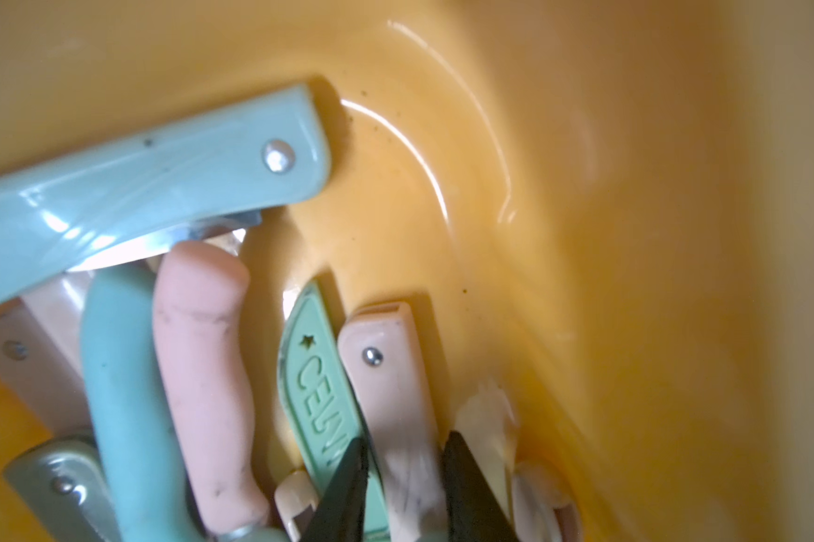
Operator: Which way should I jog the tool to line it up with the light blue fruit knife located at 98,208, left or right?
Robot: Left
